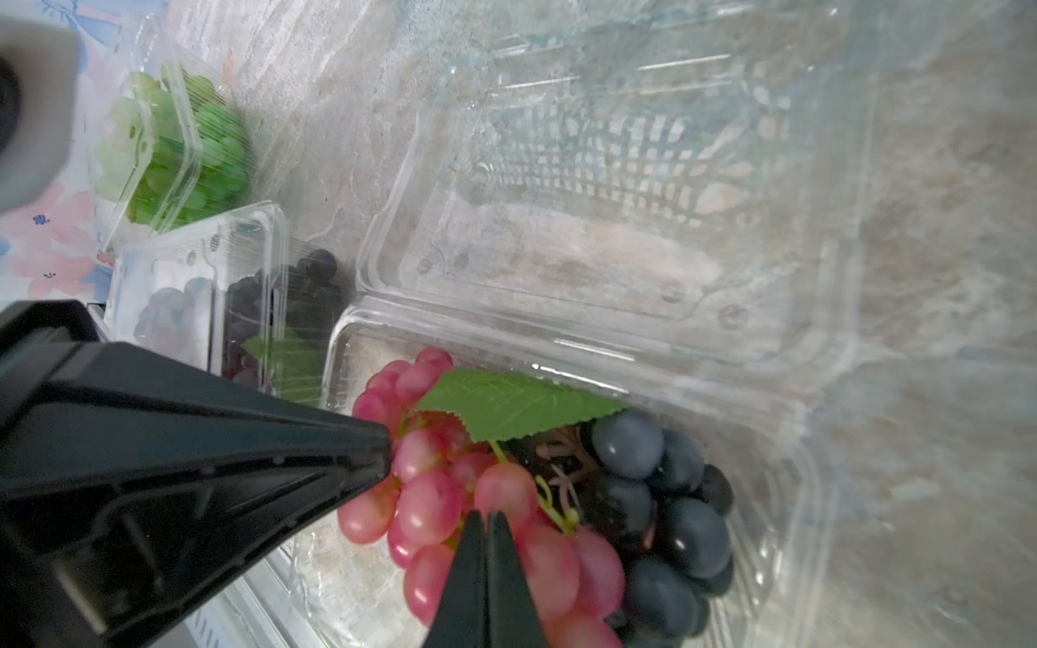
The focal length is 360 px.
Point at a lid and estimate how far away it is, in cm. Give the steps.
Pixel: (624, 198)
Endpoints: (410, 151), (861, 193)
Apparent size = √((861 - 410)² + (193 - 151)²) = 453 px
Real size ≈ 22.5 cm
Depth = focal length · real size / apparent size = 360 · 22.5 / 453 = 17.9 cm
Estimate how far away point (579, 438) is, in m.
0.128
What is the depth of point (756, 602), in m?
0.140
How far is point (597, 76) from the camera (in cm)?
18.3
